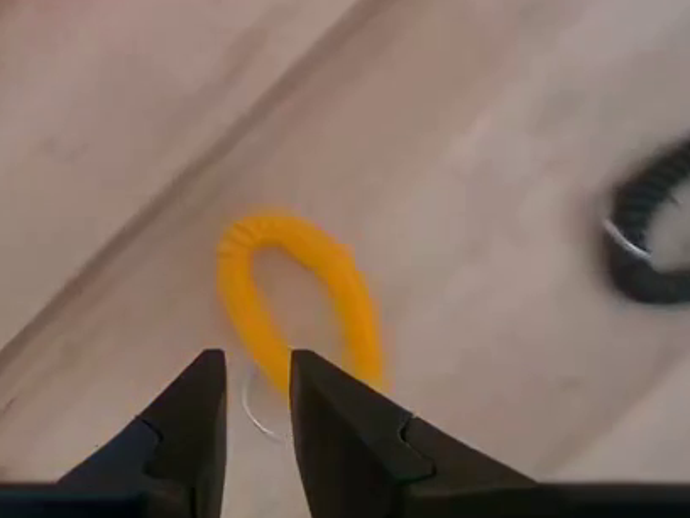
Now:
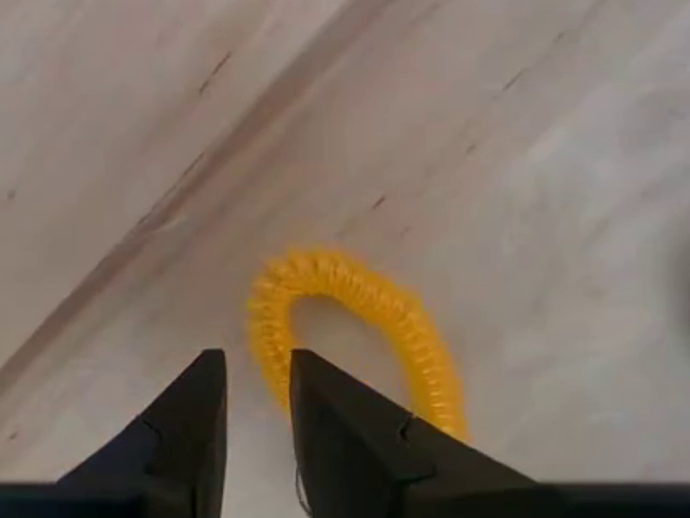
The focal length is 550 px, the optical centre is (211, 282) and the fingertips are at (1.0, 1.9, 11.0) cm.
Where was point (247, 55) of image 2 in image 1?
[263, 58]
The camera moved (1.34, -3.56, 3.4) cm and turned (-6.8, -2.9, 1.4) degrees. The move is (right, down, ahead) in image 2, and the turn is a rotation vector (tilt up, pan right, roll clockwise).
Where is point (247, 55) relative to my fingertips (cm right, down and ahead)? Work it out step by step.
Same point in image 1: (263, 58)
Lens distortion: small
Without the rotation = (263, 58) rotated by (6.8, 2.9, -1.4) degrees = (288, -26)
Disparity in y = -26 - 55 = -81 px
Pixels from centre = -26 - 282 = -308 px
Depth = (focal length · move down - pixels from centre · move ahead) / disparity = (550 · (-3.56) - (-308) · 3.4) / (-81) = (-1958 - (-1047.2)) / (-81) = -910.8 / (-81) = 11.2 cm
Right of the camera = (x - centre x) · depth / focal length = (247 - 211) · 11.2 / 550 = 0.7 cm
Down from the camera = (y - centre y) · depth / focal length = (55 - 282) · 11.2 / 550 = -4.6 cm
From the fingertips = (right, down, depth) - fingertips = (0.7, -4.6, 11.2) - (1.0, 1.9, 11.0) = (-0.3, -6.5, 0.2) cm
Between the fingers? no
